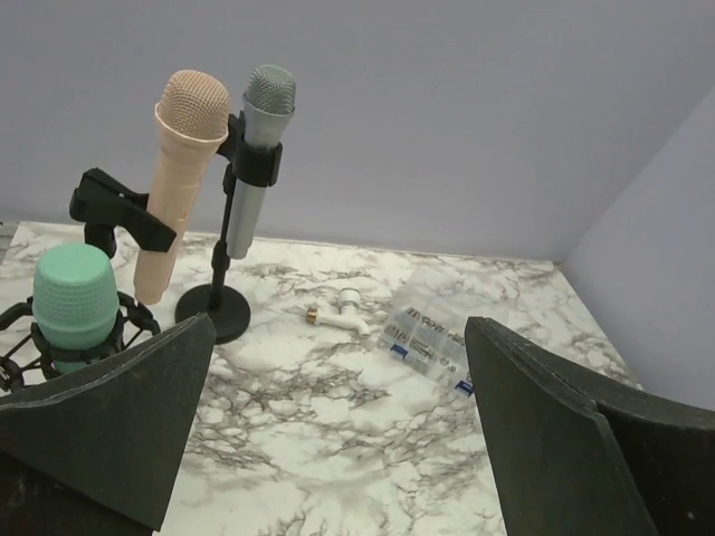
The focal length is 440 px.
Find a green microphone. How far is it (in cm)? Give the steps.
Pixel: (75, 300)
Endpoints: (75, 242), (75, 350)
Apparent size = 350 - 242 = 108 px
Actual size ~ 6.6 cm
Depth = focal length * actual size / apparent size = 440 * 6.6 / 108 = 26.9 cm
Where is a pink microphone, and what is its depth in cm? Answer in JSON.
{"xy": [192, 111], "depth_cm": 28.7}
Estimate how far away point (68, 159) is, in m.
0.641
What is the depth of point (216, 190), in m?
0.741
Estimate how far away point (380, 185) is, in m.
0.803
